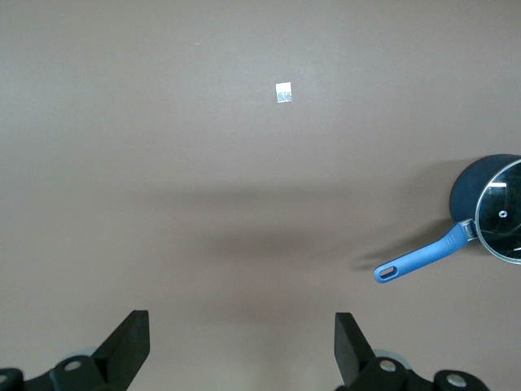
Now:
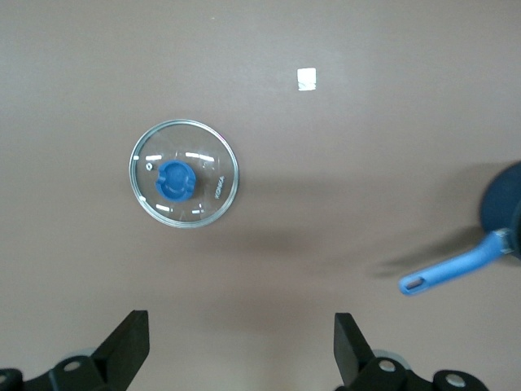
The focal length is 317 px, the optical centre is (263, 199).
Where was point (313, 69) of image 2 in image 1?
[289, 83]
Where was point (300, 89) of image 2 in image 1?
[279, 101]
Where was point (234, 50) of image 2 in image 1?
[218, 70]
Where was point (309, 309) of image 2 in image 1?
[299, 302]
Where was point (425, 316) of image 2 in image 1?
[407, 305]
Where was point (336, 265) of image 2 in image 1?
[321, 260]
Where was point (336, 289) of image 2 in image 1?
[322, 282]
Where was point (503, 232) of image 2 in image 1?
[468, 223]
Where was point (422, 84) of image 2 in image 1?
[388, 92]
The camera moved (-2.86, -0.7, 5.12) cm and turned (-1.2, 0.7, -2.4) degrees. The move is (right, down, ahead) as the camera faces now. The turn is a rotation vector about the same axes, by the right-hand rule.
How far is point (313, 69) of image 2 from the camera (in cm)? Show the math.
Match in image 1: (289, 83)
Lens distortion: small
Corrected for the turn = (289, 83) rotated by (1.2, -0.7, 2.4) degrees = (290, 77)
Parallax in x = 290 - 313 = -23 px
Pixels from centre = 290 - 263 = 27 px
Depth = (focal length × move right - pixels from centre × move ahead) / parallax = (317 × (-2.86) - 27 × 5.12) / (-23) = (-906.62 - 138.24) / (-23) = -1044.86 / (-23) = 45.4 cm
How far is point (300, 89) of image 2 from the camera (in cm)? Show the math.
Match in image 1: (279, 101)
Lens distortion: small
Corrected for the turn = (279, 101) rotated by (1.2, -0.7, 2.4) degrees = (279, 94)
Parallax in x = 279 - 300 = -21 px
Pixels from centre = 279 - 263 = 16 px
Depth = (focal length × move right - pixels from centre × move ahead) / parallax = (317 × (-2.86) - 16 × 5.12) / (-21) = (-906.62 - 81.92) / (-21) = -988.54 / (-21) = 47.1 cm
